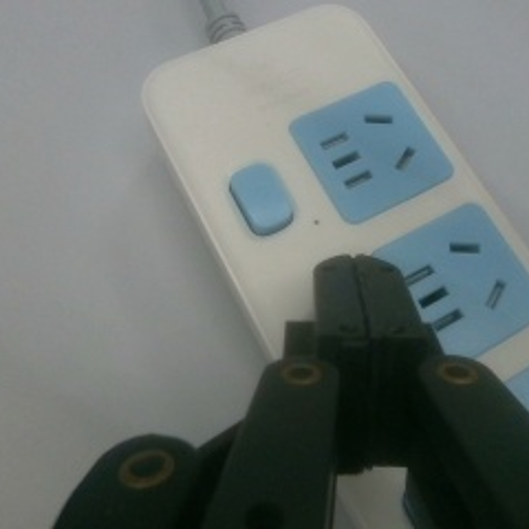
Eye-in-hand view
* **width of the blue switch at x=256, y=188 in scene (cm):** 1.3
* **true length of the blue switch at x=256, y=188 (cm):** 1.8
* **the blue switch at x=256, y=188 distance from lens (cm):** 12.0
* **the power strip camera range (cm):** 12.4
